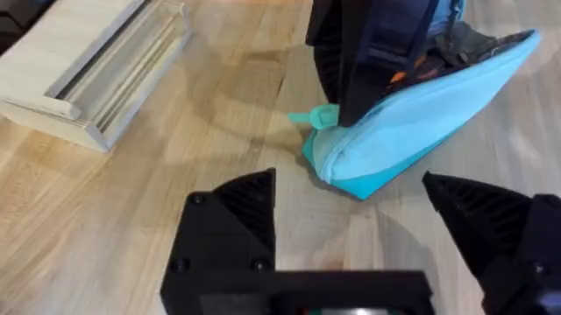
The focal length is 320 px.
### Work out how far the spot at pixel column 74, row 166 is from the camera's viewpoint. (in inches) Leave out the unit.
11.9

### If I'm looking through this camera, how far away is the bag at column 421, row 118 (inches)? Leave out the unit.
10.0

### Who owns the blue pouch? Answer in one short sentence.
I can't tell from the photo who owns it.

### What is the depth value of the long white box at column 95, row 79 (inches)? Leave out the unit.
11.8

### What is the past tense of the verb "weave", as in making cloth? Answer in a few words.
Wove

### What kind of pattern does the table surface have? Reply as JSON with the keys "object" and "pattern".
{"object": "table surface", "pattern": "wood grain"}

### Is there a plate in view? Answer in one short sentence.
No, there is no plate in view.

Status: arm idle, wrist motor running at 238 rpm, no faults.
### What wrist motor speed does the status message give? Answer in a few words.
238 rpm

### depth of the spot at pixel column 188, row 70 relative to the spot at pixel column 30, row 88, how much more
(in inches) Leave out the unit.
3.7

